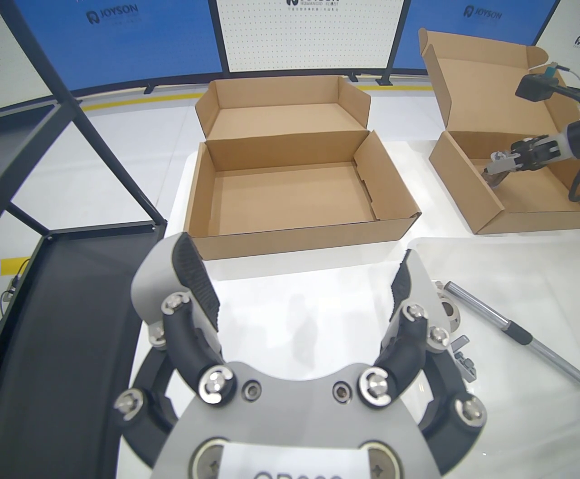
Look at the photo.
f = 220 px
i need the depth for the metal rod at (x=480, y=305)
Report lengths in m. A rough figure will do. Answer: Looks like 0.28 meters.
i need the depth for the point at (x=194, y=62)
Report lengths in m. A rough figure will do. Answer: Looks like 1.45 meters.
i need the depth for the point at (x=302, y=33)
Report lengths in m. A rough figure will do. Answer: Looks like 1.45 meters.
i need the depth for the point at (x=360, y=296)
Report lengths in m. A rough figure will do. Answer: Looks like 0.30 meters.
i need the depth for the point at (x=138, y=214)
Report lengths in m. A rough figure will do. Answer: Looks like 0.99 meters.
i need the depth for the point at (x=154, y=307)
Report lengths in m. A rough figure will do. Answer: Looks like 0.08 meters.
